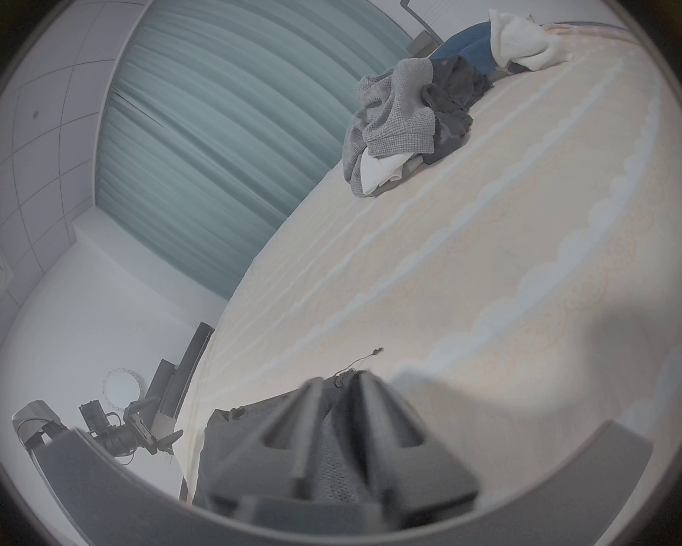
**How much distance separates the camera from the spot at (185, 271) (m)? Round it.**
2.11 m

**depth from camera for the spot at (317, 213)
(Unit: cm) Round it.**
54 cm

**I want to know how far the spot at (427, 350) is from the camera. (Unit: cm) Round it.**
10 cm

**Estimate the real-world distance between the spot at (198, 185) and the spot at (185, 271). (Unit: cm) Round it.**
128 cm

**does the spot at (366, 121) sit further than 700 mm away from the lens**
No

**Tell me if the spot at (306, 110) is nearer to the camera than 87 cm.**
No

